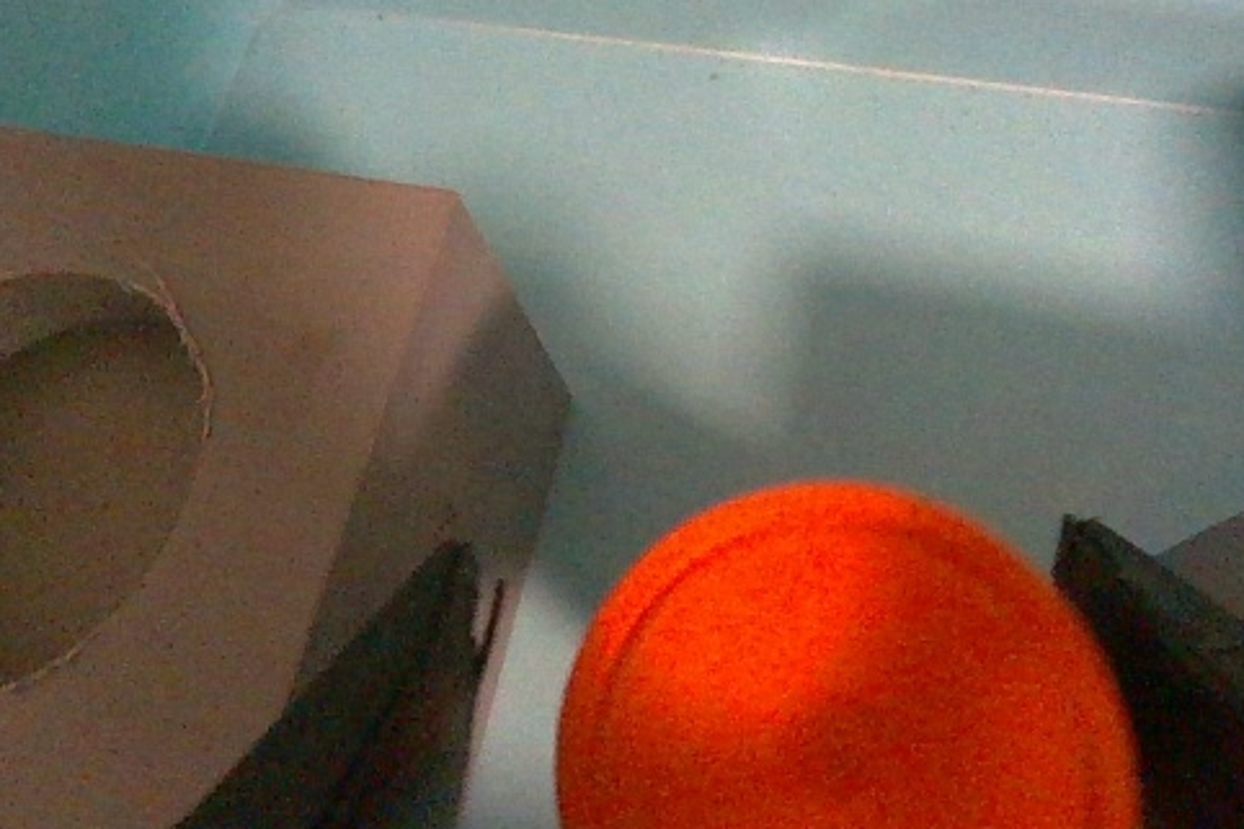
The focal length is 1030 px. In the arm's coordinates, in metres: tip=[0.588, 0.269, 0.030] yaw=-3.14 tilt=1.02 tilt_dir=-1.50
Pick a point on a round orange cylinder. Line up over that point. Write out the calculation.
Round orange cylinder: pixel (850, 714)
Spot straight below the gripper: (719, 552)
Gap right in the image ≈ 0.010 m
Gap up in the image ≈ -0.017 m
Image right, in the arm's axes = (cos(yaw), sin(yaw)) = (cos(-3.14), sin(-3.14)) = (-1.000, -0.002)
Image up, in the arm's axes = (-sin(yaw), cos(yaw)) = (0.002, -1.000)
Move = gap right × image right + gap up × image up = 0.010 × (-1.000, -0.002) + (-0.017) × (0.002, -1.000) = (-0.010, 0.017) m
New position = tip + move = (0.588, 0.269) + (-0.010, 0.017) = (0.578, 0.286) m
Length of the move = √((-0.010)² + 0.017²) = 0.01972 m
Lined up before the move (within 0.02 m)? 0.01972 < 0.02, so yes
